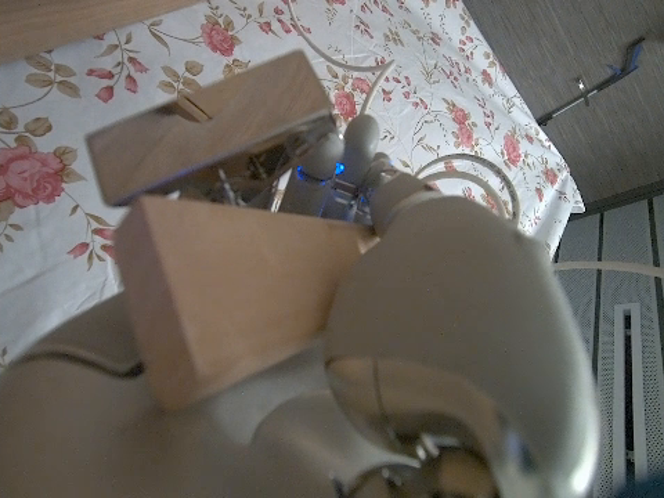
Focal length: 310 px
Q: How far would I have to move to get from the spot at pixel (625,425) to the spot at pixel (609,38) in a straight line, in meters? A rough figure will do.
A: Approximately 1.5 meters.
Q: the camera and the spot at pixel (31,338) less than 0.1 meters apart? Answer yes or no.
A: No.
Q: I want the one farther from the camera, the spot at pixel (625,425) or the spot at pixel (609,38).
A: The spot at pixel (609,38).
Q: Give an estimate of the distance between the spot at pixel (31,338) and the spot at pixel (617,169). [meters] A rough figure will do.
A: Approximately 2.4 meters.
